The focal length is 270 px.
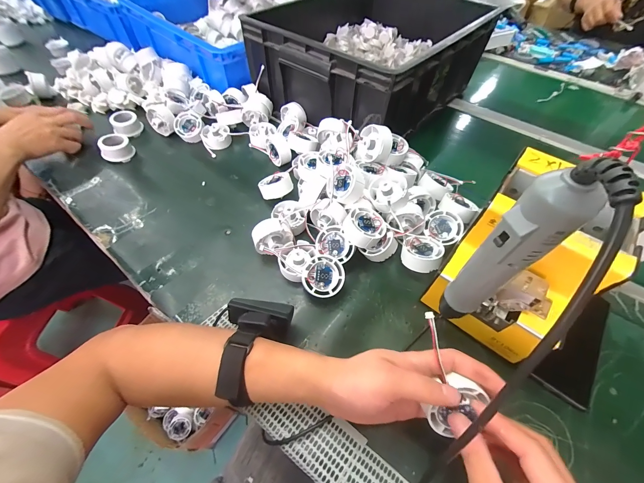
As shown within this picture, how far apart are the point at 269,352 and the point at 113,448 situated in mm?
1011

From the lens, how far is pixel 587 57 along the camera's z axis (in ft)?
2.76

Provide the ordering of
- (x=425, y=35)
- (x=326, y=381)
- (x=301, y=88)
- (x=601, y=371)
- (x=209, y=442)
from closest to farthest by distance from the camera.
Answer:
(x=326, y=381), (x=601, y=371), (x=301, y=88), (x=425, y=35), (x=209, y=442)

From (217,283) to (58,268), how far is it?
565mm

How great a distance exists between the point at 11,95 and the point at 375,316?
929 millimetres

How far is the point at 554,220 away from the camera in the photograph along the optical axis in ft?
0.47

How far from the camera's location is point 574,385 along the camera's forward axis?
316 mm

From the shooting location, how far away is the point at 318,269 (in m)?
0.35

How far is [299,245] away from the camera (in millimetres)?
391

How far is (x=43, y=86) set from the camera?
62.5 centimetres

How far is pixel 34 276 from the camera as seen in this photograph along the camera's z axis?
0.62 meters

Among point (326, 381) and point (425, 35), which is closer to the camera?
point (326, 381)

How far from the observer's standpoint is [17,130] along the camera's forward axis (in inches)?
17.94

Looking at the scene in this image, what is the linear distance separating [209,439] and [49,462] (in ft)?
2.50

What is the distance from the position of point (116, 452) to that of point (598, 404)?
120.2 cm

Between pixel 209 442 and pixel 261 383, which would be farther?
pixel 209 442

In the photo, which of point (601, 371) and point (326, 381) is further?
point (601, 371)

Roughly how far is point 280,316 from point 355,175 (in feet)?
0.68

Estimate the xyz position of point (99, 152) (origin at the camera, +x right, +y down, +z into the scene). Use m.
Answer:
(-0.419, -0.167, 0.511)

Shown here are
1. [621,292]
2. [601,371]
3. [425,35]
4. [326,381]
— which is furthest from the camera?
[425,35]

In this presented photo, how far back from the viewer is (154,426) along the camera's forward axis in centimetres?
75.2

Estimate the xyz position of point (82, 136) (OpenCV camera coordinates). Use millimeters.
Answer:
(-484, -212, 549)

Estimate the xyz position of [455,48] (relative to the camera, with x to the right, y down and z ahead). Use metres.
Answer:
(0.244, -0.354, 0.497)
